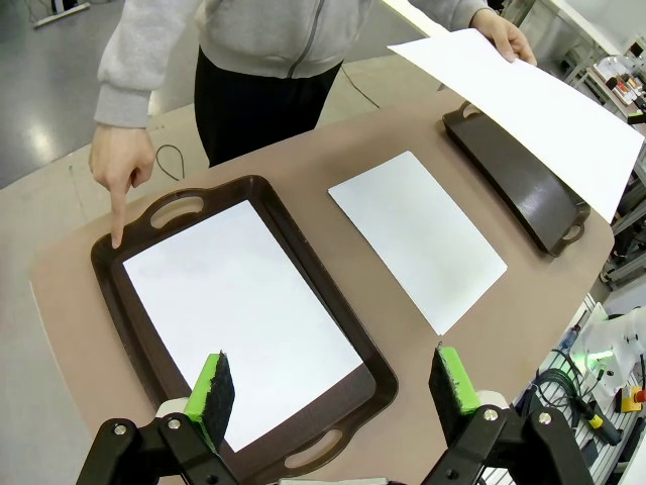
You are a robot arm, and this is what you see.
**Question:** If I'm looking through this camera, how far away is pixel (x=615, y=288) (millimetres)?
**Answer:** 1824 millimetres

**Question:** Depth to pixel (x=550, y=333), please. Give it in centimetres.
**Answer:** 58.6 centimetres

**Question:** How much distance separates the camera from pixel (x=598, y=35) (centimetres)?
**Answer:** 218.3 centimetres

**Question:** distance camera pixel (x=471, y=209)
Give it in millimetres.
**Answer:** 664 millimetres

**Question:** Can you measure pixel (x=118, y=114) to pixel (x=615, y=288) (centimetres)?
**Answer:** 265.7 centimetres

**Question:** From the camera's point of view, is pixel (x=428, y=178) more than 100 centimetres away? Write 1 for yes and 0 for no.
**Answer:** 0

